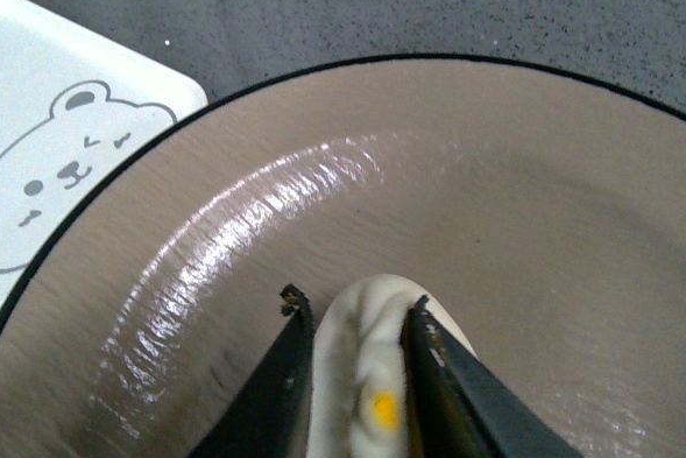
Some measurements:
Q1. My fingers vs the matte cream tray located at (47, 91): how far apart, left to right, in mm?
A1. 169 to the left

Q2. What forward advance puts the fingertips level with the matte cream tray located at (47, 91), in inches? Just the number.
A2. 8.1

